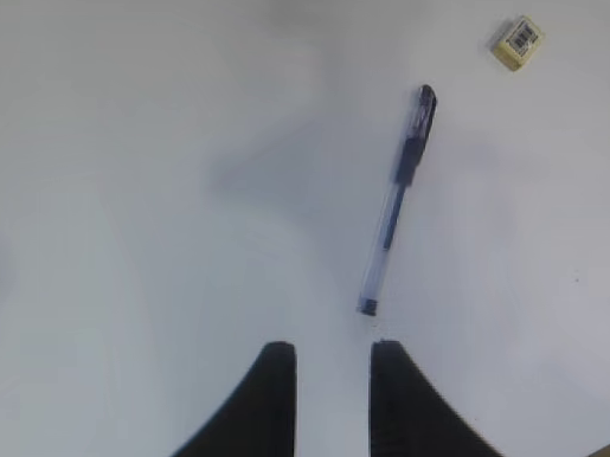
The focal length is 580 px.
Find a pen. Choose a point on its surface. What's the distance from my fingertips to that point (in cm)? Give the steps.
Where the fingertips would meet: at (334, 384), depth ≈ 12.0 cm
Pen: at (413, 146), depth ≈ 35.5 cm
Forward = object depth - fingertip depth = 35.5 - 12.0 = 23.5 cm
Right of the fingertips ≈ 5.3 cm
Down from the fingertips ≈ -8.3 cm
Distance = sqrt(forward^2 + right^2 + down^2) = sqrt(23.5^2 + 5.3^2 + (-8.3)^2) = 25.5 cm
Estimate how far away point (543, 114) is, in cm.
39.6
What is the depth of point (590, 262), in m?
0.388
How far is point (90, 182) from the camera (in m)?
0.303
